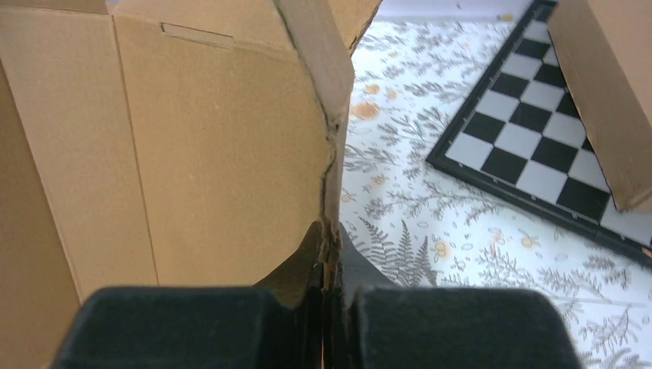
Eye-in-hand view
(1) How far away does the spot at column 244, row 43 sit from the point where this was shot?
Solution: around 16 centimetres
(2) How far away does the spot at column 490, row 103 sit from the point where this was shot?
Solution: around 37 centimetres
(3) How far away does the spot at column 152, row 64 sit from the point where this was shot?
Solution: around 18 centimetres
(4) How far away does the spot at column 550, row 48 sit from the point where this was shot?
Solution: around 39 centimetres
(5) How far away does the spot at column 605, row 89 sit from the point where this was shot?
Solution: around 30 centimetres
